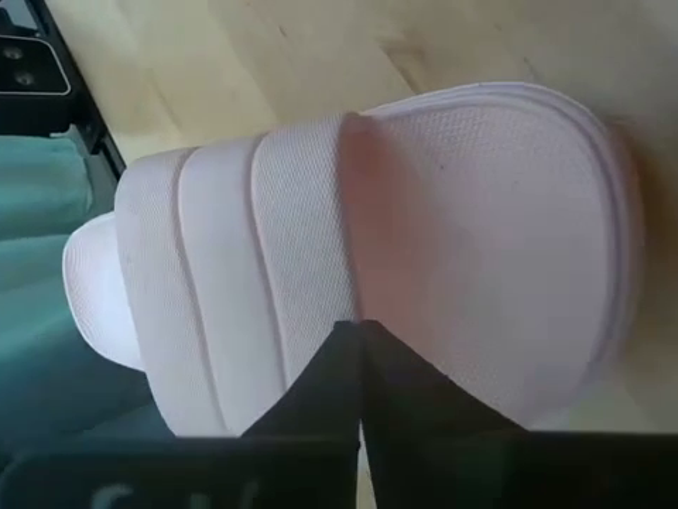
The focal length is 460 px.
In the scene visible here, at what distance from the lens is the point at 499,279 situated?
115 millimetres

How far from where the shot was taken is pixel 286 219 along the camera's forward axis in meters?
0.114

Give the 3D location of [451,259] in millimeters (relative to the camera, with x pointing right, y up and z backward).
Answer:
(29, -1, -119)

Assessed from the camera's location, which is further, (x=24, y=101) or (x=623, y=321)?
(x=24, y=101)

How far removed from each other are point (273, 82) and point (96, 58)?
14.3 centimetres

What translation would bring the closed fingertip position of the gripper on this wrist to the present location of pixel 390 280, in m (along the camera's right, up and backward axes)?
(0.008, 0.012, -0.011)

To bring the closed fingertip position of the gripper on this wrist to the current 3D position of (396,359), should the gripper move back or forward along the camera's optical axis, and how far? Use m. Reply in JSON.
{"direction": "back", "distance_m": 0.026}

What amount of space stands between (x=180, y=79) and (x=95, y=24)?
86 millimetres

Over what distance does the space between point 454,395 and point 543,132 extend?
64mm

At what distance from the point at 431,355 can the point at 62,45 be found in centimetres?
28.1

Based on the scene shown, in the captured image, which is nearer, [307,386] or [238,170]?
[307,386]

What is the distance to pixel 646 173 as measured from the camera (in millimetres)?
105

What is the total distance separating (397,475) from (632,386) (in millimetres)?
74

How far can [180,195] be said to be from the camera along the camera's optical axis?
129 millimetres

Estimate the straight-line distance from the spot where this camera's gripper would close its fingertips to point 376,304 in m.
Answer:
0.012

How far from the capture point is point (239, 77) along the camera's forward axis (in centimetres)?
18.0

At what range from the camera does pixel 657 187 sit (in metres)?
0.104

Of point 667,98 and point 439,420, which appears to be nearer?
point 439,420

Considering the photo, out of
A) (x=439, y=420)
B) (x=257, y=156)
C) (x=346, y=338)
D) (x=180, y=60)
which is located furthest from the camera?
(x=180, y=60)

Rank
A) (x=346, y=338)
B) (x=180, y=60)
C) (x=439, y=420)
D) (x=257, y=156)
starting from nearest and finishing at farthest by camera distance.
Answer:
(x=439, y=420), (x=346, y=338), (x=257, y=156), (x=180, y=60)

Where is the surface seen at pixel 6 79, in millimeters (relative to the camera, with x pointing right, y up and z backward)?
(-173, 91, -227)

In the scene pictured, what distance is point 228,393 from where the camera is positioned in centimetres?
14.1

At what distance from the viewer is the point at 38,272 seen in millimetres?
1587

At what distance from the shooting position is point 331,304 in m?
0.115

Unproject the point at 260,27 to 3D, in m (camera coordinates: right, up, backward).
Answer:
(-0.029, 0.084, -0.168)

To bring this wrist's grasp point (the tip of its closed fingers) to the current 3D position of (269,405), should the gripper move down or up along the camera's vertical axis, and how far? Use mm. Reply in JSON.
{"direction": "down", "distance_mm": 26}

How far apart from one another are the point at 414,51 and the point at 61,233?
1968 millimetres
